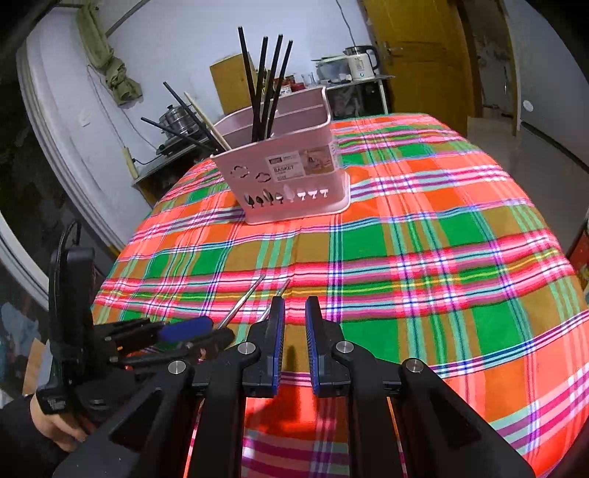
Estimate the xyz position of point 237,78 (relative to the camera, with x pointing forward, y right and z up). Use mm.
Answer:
(1264, -393, 1211)

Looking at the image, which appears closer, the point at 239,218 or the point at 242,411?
the point at 242,411

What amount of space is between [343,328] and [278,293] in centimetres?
7.3

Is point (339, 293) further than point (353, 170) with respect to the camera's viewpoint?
No

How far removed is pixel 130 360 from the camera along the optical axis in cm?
11.2

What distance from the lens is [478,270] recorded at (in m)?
0.15

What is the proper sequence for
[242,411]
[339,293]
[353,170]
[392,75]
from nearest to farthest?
[242,411] < [339,293] < [353,170] < [392,75]

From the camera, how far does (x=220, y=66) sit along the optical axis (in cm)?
119.6

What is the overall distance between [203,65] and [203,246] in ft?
5.56

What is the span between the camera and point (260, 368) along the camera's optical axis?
0.227 ft

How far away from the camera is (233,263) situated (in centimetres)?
26.4

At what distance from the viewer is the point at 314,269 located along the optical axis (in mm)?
219

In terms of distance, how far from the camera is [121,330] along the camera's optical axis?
15.6 cm

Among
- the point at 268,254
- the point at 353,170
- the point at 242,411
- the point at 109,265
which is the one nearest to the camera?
the point at 242,411

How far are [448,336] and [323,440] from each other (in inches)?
4.56

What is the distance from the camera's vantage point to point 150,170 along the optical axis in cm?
120.8

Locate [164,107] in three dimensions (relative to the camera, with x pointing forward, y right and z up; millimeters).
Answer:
(1312, -999, 1088)

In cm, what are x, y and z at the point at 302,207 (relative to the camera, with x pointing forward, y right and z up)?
(27.8, 1.1, 4.9)

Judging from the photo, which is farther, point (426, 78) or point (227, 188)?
point (426, 78)

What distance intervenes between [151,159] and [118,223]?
64.5cm

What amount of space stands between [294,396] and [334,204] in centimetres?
21.1

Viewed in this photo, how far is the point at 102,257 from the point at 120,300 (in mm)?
1728

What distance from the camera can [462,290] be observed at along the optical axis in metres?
0.15
